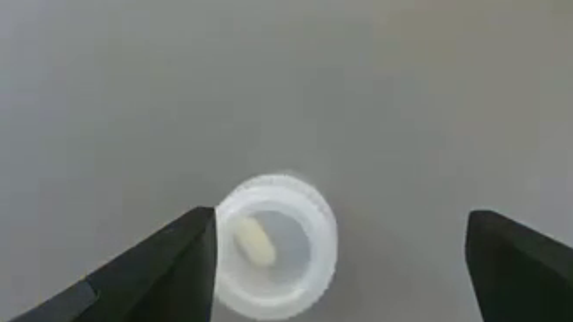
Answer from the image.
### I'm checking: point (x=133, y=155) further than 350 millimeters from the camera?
no

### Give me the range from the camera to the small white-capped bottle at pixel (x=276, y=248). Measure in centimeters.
22.0 centimeters

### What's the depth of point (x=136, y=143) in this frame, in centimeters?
22.2 centimeters

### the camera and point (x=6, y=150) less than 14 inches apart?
yes

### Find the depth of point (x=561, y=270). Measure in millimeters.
78 millimeters

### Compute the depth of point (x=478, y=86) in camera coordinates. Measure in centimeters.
21.5 centimeters

